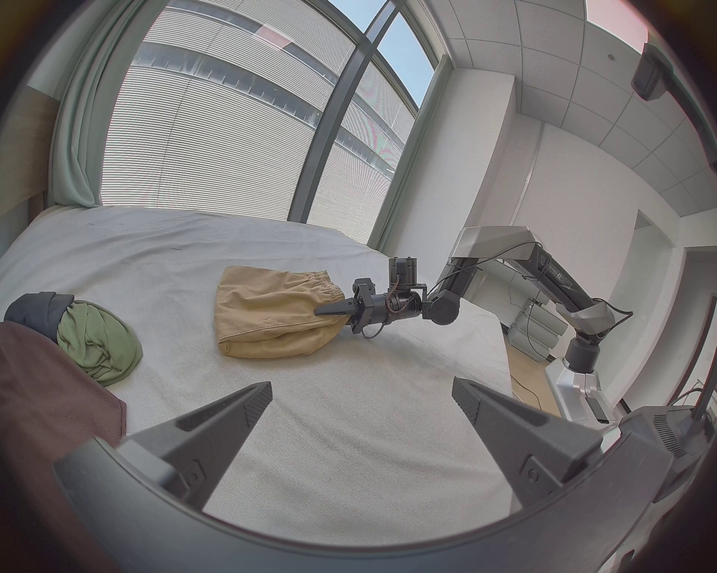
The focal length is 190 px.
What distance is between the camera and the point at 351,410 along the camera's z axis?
0.767 ft

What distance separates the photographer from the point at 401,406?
26.3cm

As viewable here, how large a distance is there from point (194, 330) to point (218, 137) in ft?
3.785

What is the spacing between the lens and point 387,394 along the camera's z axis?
27.8cm

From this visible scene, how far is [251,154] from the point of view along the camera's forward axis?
964 millimetres

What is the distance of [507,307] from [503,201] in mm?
1362

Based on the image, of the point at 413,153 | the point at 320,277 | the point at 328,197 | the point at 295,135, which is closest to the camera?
the point at 320,277

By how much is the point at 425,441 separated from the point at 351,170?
1800mm

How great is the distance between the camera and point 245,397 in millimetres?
72

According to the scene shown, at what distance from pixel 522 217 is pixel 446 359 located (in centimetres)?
260.4

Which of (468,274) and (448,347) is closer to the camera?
(468,274)

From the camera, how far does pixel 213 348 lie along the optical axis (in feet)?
0.738

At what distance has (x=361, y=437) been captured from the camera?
201 mm

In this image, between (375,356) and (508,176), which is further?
(508,176)

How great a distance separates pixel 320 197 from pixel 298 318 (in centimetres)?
141.0

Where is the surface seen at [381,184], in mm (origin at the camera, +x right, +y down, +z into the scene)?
(239, -1071, 1864)

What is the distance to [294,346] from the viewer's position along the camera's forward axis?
268mm

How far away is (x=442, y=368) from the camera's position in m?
0.382

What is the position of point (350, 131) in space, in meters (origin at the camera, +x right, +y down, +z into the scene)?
(-0.065, -1.251, 1.298)

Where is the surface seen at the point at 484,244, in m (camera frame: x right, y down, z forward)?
(0.230, -0.078, 0.311)

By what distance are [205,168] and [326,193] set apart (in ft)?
2.964

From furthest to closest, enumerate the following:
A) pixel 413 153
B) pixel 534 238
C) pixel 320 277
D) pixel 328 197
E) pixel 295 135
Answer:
pixel 413 153 → pixel 328 197 → pixel 295 135 → pixel 320 277 → pixel 534 238

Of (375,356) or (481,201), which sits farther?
(481,201)
